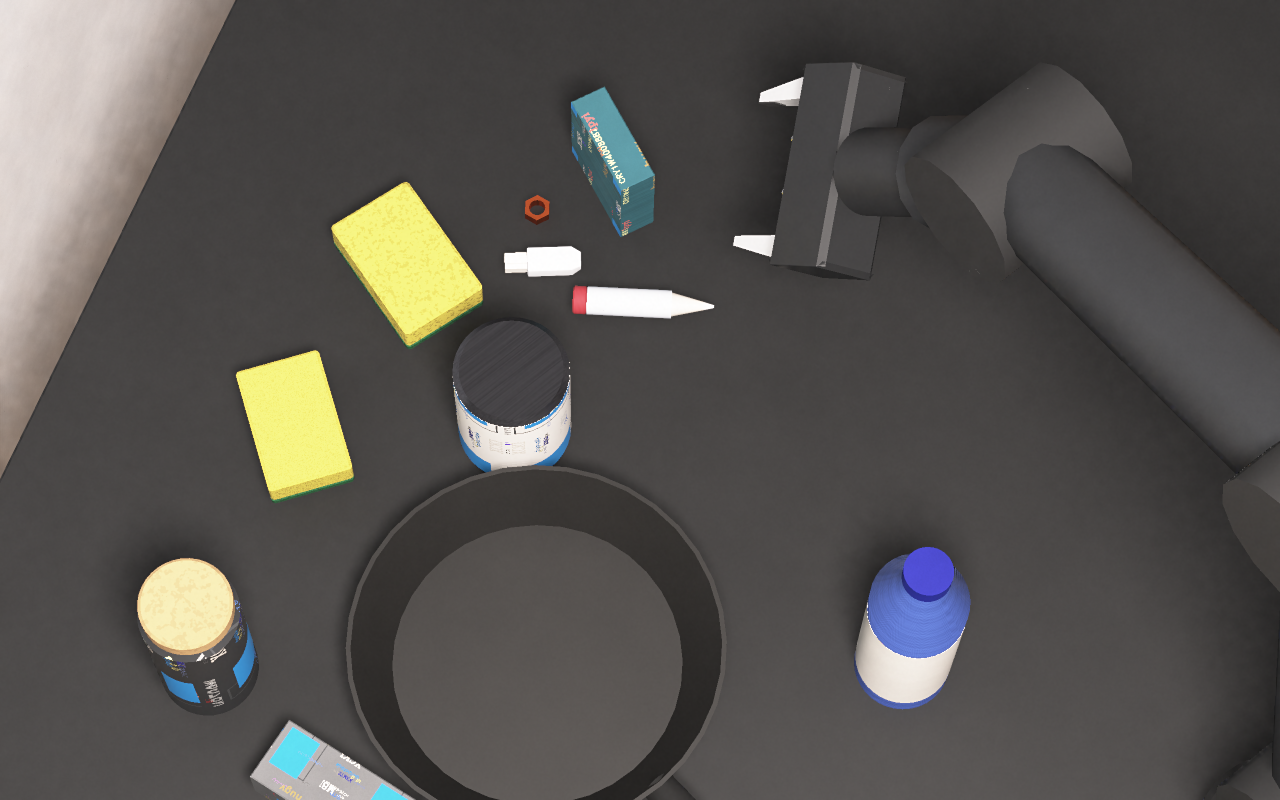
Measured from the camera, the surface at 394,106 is 2.35 m away.
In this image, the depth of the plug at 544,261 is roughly 2.30 m.
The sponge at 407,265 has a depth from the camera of 2.27 m.
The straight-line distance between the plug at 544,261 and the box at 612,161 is 0.09 m.
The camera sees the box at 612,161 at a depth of 2.25 m.
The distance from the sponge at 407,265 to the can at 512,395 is 0.16 m.
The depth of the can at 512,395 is 2.16 m.
